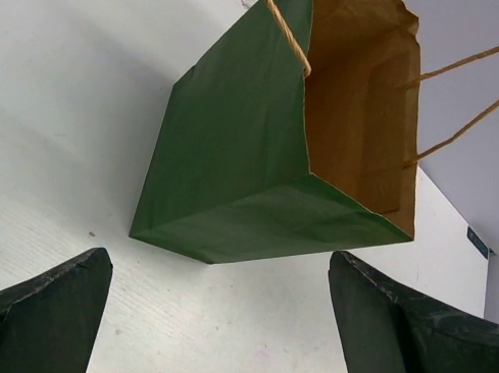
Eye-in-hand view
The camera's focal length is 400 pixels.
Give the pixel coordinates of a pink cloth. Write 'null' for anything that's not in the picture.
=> null
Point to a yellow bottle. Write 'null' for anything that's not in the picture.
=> null
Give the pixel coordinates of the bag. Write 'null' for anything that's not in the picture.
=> (x=229, y=159)
